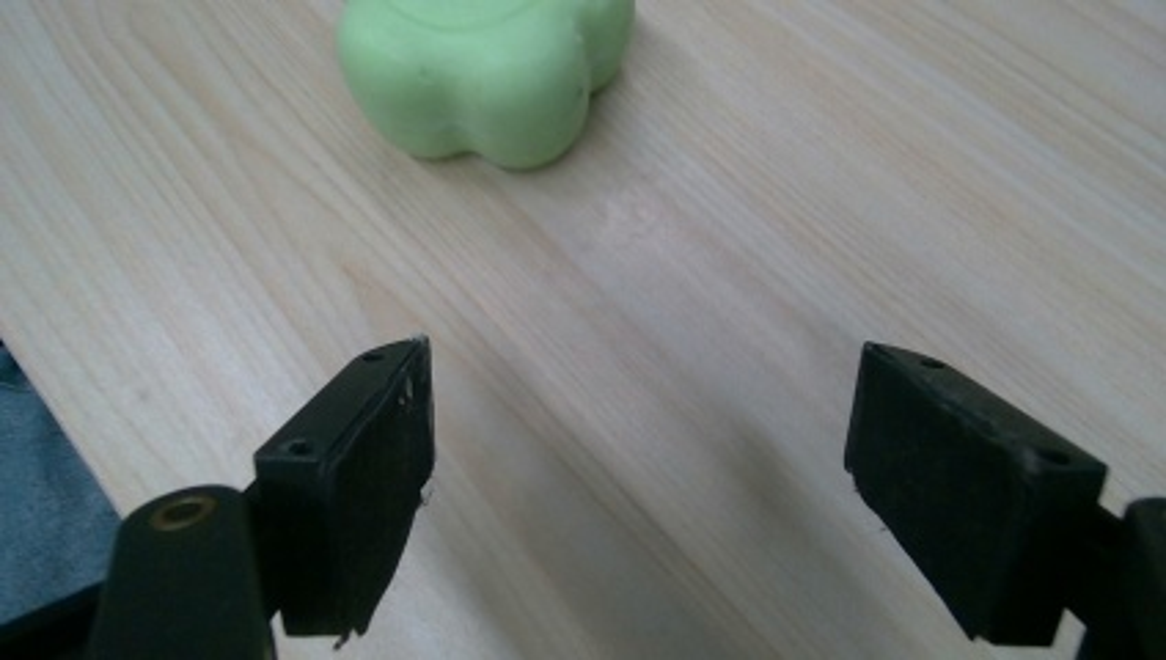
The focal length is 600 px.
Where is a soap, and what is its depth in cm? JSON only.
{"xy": [485, 67], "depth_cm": 11.3}
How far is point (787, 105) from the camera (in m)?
0.15
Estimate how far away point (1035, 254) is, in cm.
13.4
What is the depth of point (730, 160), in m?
0.14
